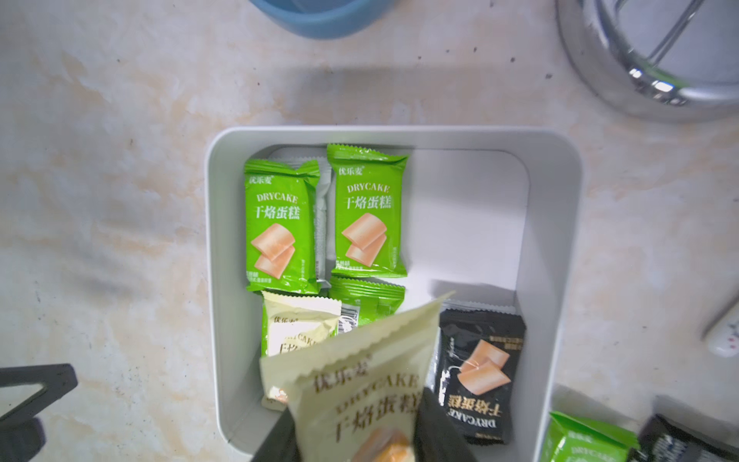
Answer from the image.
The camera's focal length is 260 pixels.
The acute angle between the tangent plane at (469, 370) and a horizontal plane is 3°.
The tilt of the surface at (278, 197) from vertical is 85°.
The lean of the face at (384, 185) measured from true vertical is 74°.
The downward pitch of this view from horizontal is 79°.
